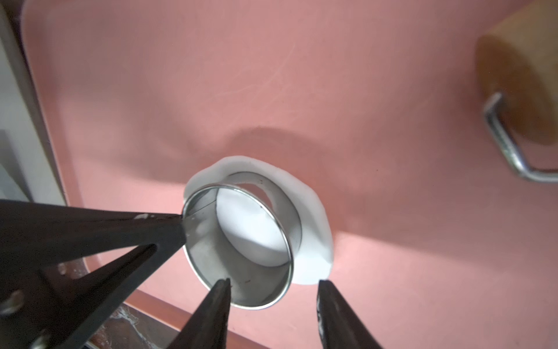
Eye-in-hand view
greater camera distance (the spot at <92, 168>, the spot at <258, 156>) = the spot at <92, 168>
the spot at <120, 194> distance from lens = 18.8 cm
camera-to-spot at <398, 204> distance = 10.4 cm
distance from camera to the spot at <463, 258> = 9.9 cm
the spot at <342, 153> observed depth = 10.8 cm
the spot at <495, 104> distance to camera = 6.8 cm
distance from the spot at <342, 153> to the spot at <92, 168> = 23.4 cm
